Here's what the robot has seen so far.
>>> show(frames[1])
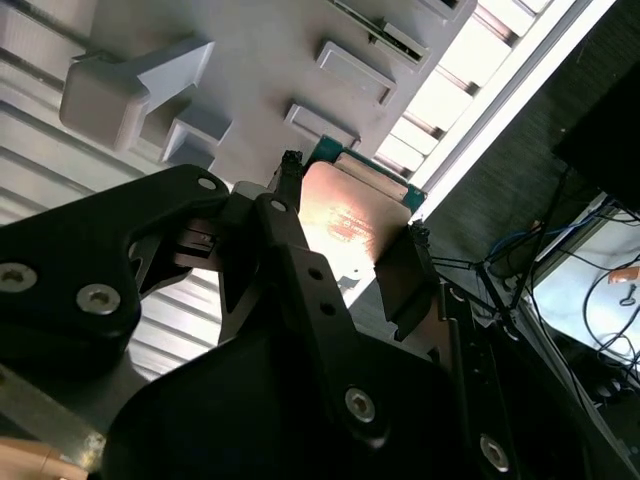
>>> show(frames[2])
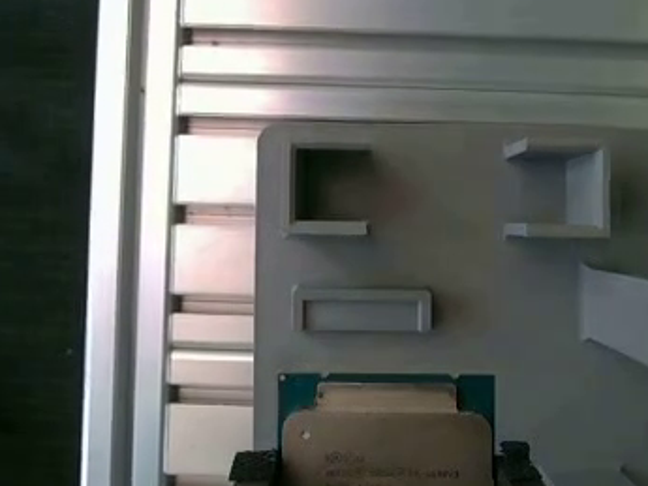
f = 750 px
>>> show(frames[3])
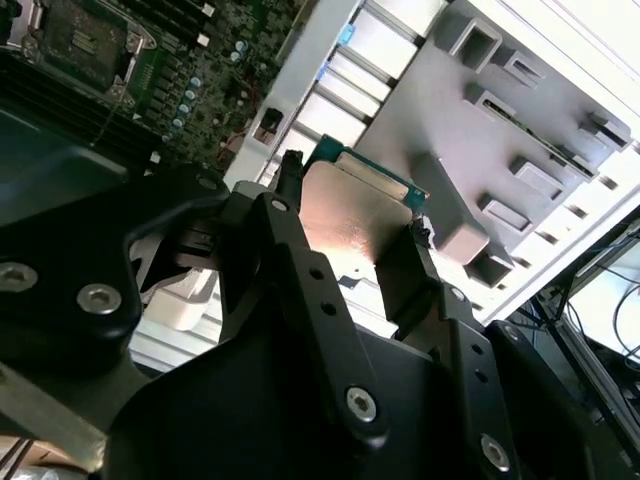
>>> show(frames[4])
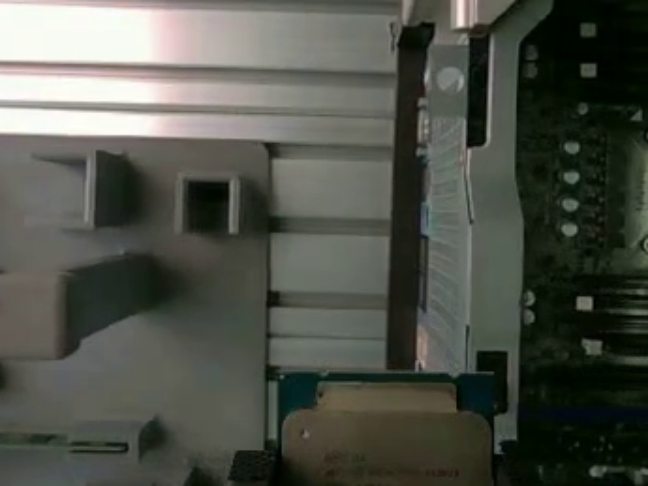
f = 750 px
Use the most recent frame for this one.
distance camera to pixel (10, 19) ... 0.402 metres
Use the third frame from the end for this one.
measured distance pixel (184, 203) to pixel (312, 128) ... 0.068 metres
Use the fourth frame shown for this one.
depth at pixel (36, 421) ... 0.404 metres
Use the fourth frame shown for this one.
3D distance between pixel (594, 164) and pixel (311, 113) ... 0.150 metres
